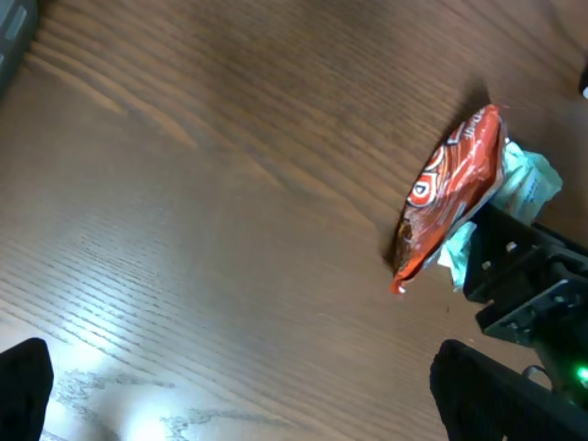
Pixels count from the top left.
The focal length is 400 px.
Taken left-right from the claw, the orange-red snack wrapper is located 175 mm to the right.
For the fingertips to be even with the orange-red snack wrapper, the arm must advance 225 mm.
